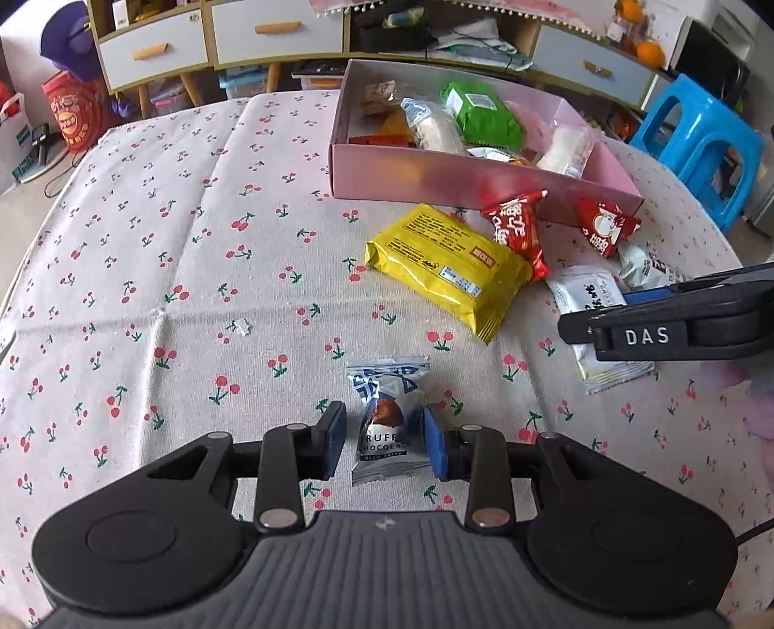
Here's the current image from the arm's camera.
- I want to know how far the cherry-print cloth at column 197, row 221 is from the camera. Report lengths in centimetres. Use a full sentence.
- The cherry-print cloth at column 197, row 221 appears at a camera distance of 22.4 cm.
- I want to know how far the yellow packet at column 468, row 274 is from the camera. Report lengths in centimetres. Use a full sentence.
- The yellow packet at column 468, row 274 appears at a camera distance of 18.5 cm.
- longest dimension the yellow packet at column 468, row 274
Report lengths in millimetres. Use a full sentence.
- At full length, the yellow packet at column 468, row 274 measures close to 81 mm.
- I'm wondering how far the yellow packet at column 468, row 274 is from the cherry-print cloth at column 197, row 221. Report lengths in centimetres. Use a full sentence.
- The direct distance between the cherry-print cloth at column 197, row 221 and the yellow packet at column 468, row 274 works out to 18.8 cm.
